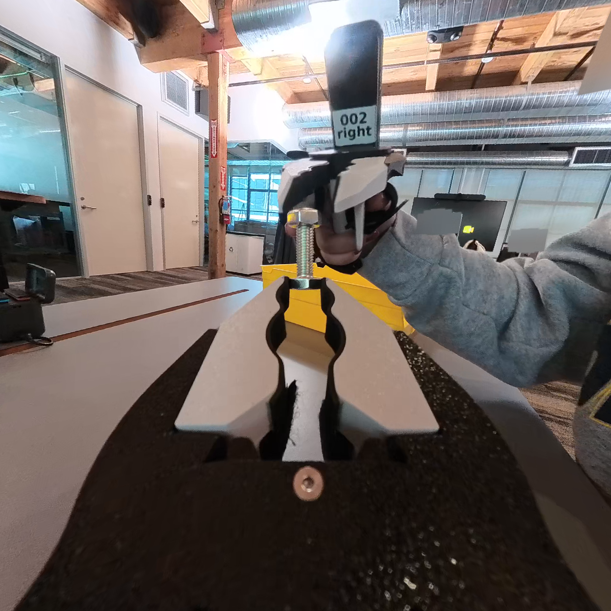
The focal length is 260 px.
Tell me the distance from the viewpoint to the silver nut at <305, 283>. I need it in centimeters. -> 13.7 centimeters
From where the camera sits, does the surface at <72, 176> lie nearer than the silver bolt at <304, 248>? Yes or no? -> no
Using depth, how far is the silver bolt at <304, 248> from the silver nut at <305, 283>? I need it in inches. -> 0.7 inches
